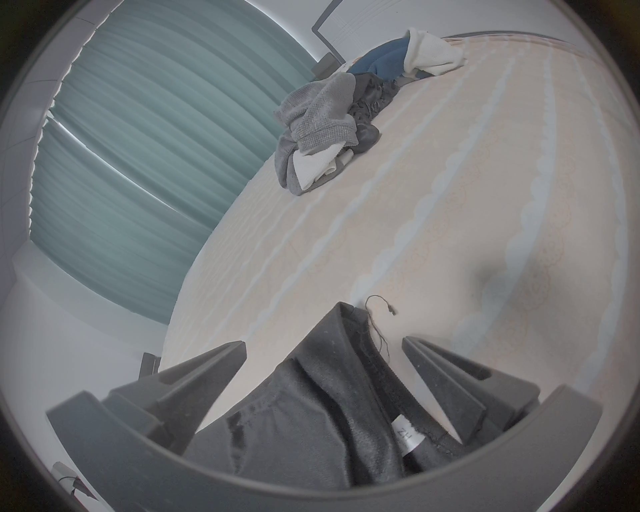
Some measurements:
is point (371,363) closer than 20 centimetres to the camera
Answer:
yes
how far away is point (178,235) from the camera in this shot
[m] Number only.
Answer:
1.335
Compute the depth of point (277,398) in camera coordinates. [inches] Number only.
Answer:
4.5
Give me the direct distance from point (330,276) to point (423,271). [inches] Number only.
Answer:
3.2
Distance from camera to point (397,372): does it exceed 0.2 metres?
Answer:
no
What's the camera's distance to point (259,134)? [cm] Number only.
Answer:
115.2
